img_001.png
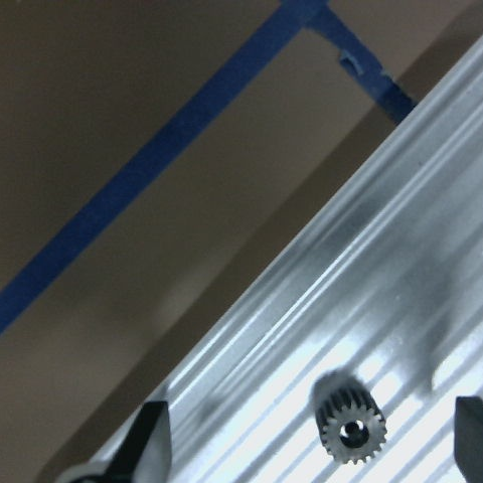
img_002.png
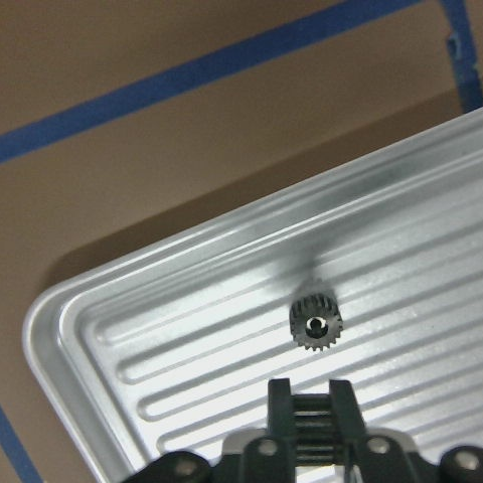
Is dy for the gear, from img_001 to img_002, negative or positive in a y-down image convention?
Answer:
negative
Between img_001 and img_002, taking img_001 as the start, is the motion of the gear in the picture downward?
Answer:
no
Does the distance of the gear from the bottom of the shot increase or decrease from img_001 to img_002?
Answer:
increase
